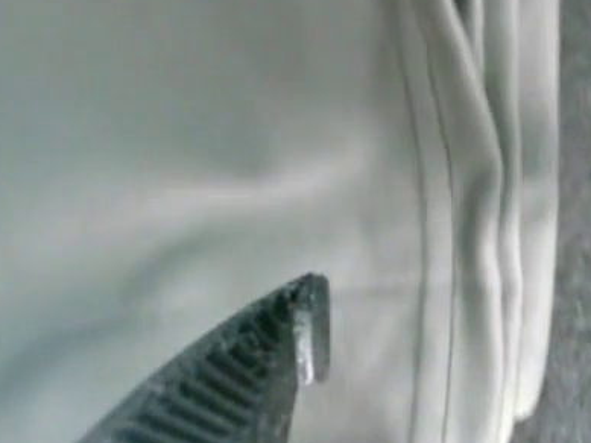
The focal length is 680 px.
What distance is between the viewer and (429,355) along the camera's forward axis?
0.486ft

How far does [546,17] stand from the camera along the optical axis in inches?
5.19

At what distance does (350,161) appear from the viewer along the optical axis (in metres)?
0.142

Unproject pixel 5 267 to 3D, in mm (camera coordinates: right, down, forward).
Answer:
(-62, 10, 156)

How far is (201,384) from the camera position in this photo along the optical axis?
0.301ft

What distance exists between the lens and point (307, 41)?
136 mm

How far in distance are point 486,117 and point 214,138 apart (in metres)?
0.056

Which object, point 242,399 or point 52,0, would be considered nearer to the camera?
point 242,399

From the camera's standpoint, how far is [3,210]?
153 mm

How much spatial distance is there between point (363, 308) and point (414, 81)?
0.050 m

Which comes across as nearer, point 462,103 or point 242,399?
point 242,399

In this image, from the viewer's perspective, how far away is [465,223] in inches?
5.49

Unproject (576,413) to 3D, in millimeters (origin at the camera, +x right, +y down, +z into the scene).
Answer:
(73, 50, 173)

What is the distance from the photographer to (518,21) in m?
0.127

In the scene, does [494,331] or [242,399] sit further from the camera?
[494,331]

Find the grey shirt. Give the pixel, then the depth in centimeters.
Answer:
(143, 61), 14.2 centimeters

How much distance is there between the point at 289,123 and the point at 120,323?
2.30 inches
